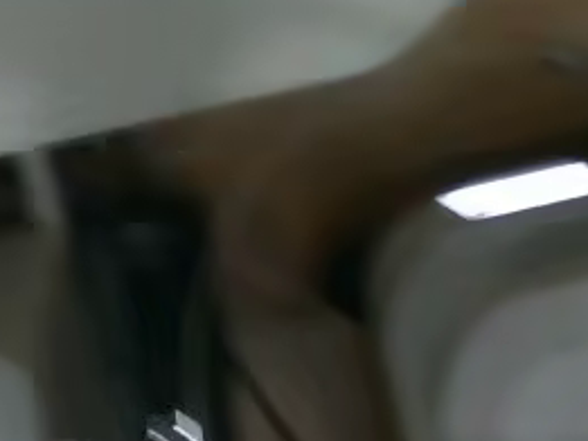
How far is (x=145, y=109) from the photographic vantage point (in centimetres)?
41.3

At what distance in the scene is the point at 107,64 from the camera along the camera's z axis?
1.341ft

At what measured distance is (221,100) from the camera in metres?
0.415

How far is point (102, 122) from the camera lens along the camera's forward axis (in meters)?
0.412
